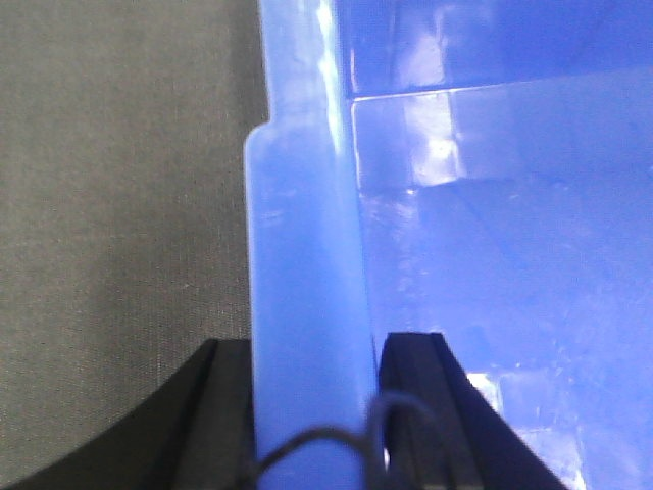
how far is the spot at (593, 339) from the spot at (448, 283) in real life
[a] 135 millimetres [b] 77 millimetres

[b] 77 millimetres

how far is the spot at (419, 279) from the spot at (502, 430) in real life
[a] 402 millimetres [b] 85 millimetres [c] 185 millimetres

[c] 185 millimetres

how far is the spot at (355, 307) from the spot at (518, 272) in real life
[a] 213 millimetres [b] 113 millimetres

[a] 213 millimetres

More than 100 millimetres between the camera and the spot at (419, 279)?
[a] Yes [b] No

[a] Yes

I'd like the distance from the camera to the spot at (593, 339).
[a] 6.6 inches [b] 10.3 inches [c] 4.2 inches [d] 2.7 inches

[b] 10.3 inches

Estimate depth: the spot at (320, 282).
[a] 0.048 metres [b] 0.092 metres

[b] 0.092 metres

